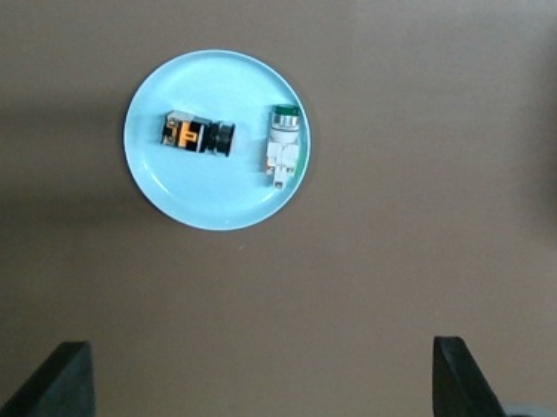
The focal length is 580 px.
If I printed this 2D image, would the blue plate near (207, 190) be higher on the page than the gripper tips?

Yes.

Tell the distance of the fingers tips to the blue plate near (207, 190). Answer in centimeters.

It measures 44.4 centimeters.

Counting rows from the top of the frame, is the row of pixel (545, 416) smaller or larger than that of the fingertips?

The row number is larger for pixel (545, 416).

